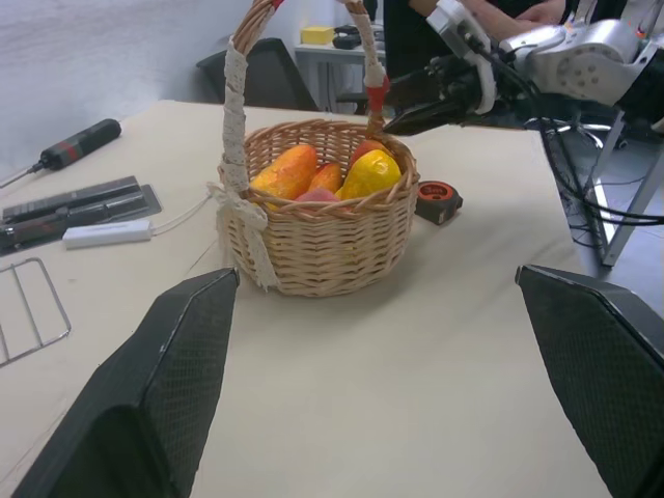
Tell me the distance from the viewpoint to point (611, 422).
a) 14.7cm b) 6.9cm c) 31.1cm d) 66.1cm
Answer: b) 6.9cm
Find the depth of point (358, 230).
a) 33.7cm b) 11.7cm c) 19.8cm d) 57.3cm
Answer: a) 33.7cm
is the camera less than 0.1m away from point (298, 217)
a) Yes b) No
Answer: b) No
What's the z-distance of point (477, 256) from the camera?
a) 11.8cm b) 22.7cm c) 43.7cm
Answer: c) 43.7cm
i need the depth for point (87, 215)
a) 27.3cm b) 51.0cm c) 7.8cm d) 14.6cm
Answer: b) 51.0cm
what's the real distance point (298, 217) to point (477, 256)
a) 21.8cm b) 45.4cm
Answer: a) 21.8cm
